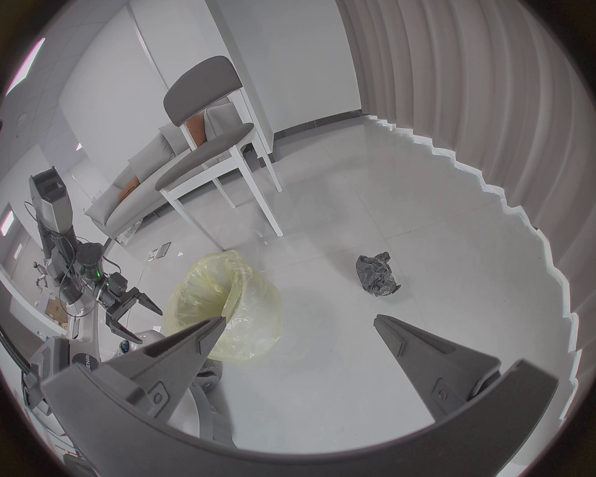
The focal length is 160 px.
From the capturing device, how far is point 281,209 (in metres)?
0.85

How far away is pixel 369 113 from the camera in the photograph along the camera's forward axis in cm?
148.0

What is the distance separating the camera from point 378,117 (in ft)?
4.32

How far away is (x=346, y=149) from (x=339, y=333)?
47.22 inches

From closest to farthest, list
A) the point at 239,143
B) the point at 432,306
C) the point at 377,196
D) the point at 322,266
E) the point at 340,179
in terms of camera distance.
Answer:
the point at 432,306 → the point at 239,143 → the point at 322,266 → the point at 377,196 → the point at 340,179

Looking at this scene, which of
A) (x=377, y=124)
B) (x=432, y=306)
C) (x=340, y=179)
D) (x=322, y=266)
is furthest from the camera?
(x=377, y=124)

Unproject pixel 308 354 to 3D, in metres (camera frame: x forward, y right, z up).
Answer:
(0.396, 0.031, -0.328)

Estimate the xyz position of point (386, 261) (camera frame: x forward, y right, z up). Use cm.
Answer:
(36.0, 21.7, -5.4)

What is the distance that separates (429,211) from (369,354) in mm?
590

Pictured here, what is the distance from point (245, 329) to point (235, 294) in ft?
0.24

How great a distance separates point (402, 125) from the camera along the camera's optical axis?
1.02 metres

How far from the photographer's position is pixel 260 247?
0.72m

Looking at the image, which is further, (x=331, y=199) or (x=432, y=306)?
(x=331, y=199)

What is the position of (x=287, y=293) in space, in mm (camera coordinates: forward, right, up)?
(540, -33, -187)

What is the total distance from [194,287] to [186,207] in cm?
136.7

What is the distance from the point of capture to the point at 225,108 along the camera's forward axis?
102.3 cm

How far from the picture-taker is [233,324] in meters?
0.27

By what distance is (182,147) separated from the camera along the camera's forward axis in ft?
4.58

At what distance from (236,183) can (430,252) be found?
4.549ft

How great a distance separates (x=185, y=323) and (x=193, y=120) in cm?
129.2

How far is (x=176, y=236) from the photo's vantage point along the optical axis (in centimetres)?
108.4

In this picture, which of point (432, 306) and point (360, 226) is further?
point (360, 226)

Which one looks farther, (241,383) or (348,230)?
(348,230)
